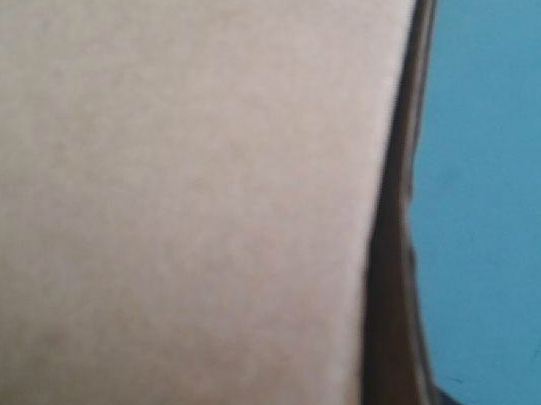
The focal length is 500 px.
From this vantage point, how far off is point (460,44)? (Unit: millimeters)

Approximately 271 millimeters.

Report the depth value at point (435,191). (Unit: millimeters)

It's about 242 millimeters away.

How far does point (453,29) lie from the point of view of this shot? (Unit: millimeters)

275 millimeters or so.

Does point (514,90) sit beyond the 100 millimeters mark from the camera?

yep

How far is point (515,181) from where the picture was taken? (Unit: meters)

It's roughly 0.241 meters from the lens.

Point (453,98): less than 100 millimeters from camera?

nope

